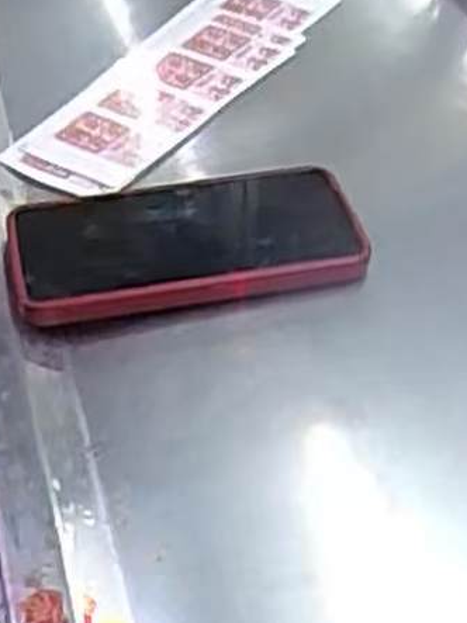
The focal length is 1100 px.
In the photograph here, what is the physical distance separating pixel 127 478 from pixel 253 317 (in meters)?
0.110

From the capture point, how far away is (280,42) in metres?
0.709

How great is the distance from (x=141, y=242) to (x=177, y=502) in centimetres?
14.7

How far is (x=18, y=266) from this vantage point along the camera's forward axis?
20.43 inches

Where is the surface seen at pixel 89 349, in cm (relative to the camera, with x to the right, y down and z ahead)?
(-6.7, 1.8, 50.6)

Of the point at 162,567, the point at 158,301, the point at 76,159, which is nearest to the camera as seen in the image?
the point at 162,567

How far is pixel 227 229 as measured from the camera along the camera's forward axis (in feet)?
1.765

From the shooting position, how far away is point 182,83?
68.7cm

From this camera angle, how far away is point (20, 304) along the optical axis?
509 mm

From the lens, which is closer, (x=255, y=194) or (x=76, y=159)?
(x=255, y=194)

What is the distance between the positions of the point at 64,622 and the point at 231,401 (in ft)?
0.423

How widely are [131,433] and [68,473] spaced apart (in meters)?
0.035

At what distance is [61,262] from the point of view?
1.712 feet

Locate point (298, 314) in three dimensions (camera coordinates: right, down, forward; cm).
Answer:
(3.0, 0.2, 52.0)

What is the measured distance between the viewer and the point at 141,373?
49.6 cm

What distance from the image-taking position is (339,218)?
21.73 inches

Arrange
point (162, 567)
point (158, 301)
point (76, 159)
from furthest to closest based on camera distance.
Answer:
point (76, 159) → point (158, 301) → point (162, 567)

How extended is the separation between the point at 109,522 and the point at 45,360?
0.332 feet

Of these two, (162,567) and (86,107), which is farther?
(86,107)

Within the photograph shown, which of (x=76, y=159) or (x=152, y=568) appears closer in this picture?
(x=152, y=568)

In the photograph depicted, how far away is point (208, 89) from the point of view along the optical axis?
0.663 metres

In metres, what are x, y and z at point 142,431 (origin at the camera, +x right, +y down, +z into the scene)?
(-0.039, 0.051, 0.466)

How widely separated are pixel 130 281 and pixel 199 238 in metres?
0.043
